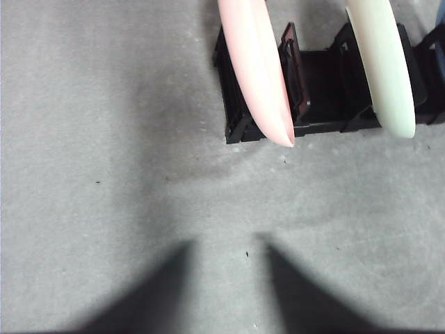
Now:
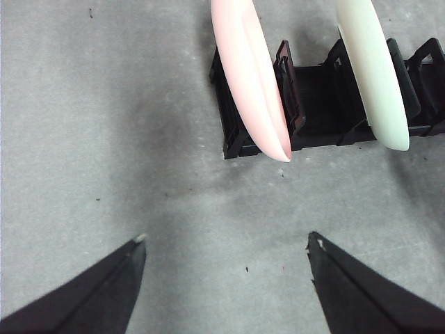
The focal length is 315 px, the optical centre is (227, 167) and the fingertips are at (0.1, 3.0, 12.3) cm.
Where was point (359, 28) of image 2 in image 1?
[368, 11]
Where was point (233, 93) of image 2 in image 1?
[238, 78]
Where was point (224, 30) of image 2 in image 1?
[230, 14]
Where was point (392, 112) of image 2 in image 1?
[399, 100]
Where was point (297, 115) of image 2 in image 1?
[302, 100]
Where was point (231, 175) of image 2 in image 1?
[232, 160]
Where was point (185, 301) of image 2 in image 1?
[184, 284]
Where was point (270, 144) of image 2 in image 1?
[274, 129]
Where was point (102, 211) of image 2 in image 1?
[102, 193]
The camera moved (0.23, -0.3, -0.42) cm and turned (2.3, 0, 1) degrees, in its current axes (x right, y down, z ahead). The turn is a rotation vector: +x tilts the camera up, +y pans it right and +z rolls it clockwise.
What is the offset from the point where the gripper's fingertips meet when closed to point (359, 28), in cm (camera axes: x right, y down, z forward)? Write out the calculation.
In image 1: (368, 11)
Lens distortion: small
Without the rotation = (368, 11) rotated by (-2.3, 0, -1) degrees = (363, 24)
Disparity in x = 363 - 359 = 4 px, too small to triangulate
Depth by eye ≈ 29.0 cm
Right of the camera ≈ 12.0 cm
Down from the camera ≈ -12.7 cm
From the fingertips = (right, down, depth) - fingertips = (12.0, -12.7, 29.0) - (0.1, 3.0, 12.3) = (11.9, -15.7, 16.7) cm
Between the fingers? no
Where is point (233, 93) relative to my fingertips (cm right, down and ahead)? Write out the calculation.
In image 1: (238, 78)
Lens distortion: small
Without the rotation = (238, 78) rotated by (-2.3, 0, -1) degrees = (236, 91)
Disparity in x = 236 - 233 = 3 px, too small to triangulate
Depth by eye ≈ 26.4 cm
Right of the camera = (x - centre x) × depth / focal length = (233 - 227) × 26.4 / 315 = 0.5 cm
Down from the camera = (y - centre y) × depth / focal length = (93 - 167) × 26.4 / 315 = -6.2 cm
From the fingertips = (right, down, depth) - fingertips = (0.5, -6.2, 26.4) - (0.1, 3.0, 12.3) = (0.4, -9.2, 14.1) cm
Between the fingers? no
